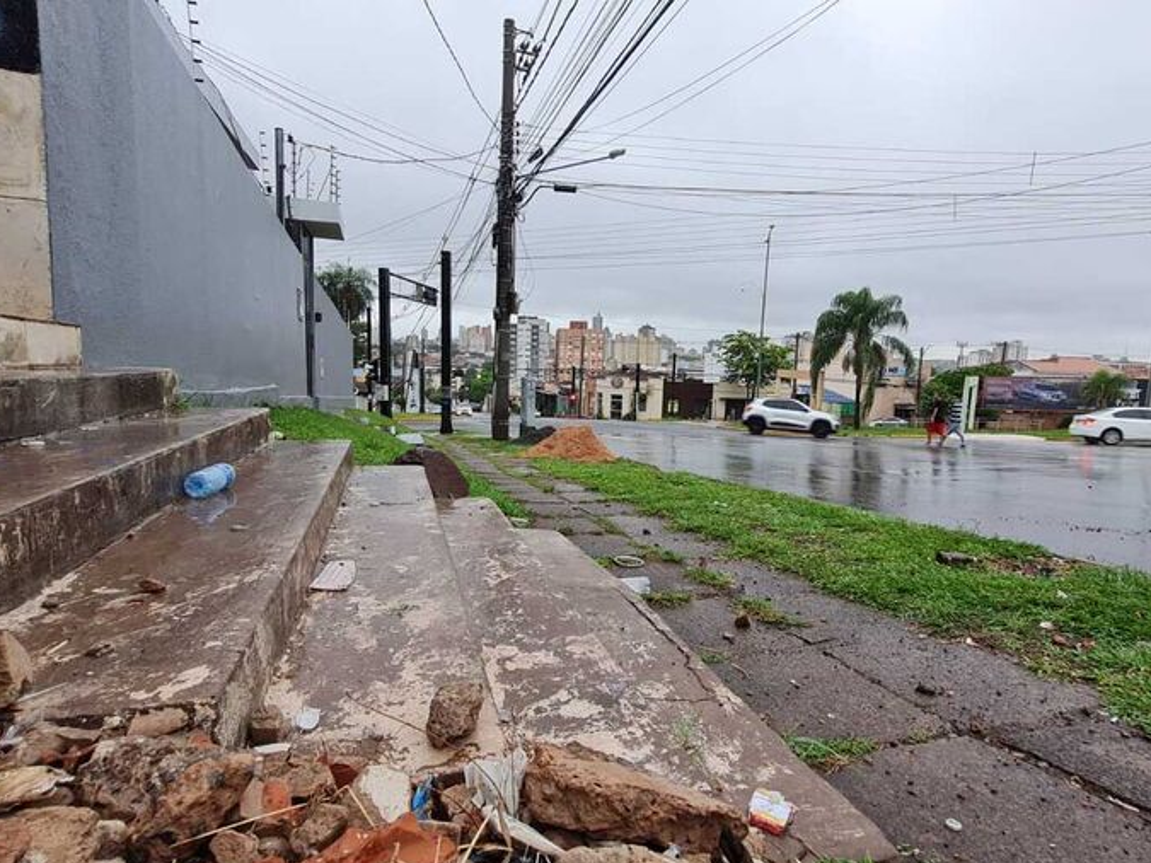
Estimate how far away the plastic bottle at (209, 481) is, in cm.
270.9
